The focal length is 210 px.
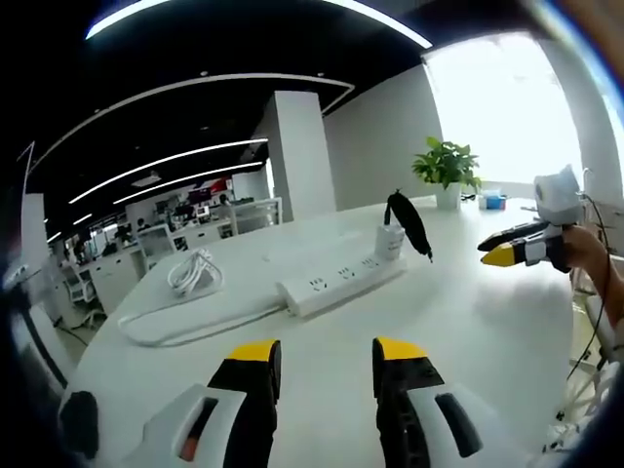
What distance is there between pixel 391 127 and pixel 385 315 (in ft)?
9.929

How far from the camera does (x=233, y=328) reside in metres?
0.239

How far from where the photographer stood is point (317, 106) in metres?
2.998

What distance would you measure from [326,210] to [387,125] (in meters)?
1.729

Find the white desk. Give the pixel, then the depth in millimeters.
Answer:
(468, 322), 172 millimeters

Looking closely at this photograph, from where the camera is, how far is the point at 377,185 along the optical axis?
3.065 meters

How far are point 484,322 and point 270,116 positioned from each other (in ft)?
12.390

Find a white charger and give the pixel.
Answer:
(390, 241)

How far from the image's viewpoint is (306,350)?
19.0cm

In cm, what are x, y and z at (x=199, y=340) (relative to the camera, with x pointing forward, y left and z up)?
(21.2, 15.7, -12.3)

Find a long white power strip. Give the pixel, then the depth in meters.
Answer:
(331,282), 0.269 meters

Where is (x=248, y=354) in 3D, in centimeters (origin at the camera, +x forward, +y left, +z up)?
(8.6, 3.5, -5.3)

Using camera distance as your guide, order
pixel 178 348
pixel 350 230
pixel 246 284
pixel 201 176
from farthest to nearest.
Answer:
1. pixel 201 176
2. pixel 350 230
3. pixel 246 284
4. pixel 178 348

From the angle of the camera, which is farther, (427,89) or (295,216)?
(295,216)

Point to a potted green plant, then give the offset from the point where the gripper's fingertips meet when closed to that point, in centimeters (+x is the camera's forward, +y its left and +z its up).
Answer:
(448, 166), offset (64.6, -58.9, 41.8)

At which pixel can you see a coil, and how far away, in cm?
[190, 272], 36.7 cm

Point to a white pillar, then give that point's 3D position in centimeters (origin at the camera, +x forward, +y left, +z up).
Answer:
(297, 156), at (307.5, 37.2, 143.1)

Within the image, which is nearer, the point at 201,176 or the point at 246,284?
the point at 246,284

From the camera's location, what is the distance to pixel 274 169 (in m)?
3.367

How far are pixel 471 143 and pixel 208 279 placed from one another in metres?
2.635

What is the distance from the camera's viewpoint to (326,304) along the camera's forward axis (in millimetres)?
254

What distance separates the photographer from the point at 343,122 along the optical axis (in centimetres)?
322.9

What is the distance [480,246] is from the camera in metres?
0.243
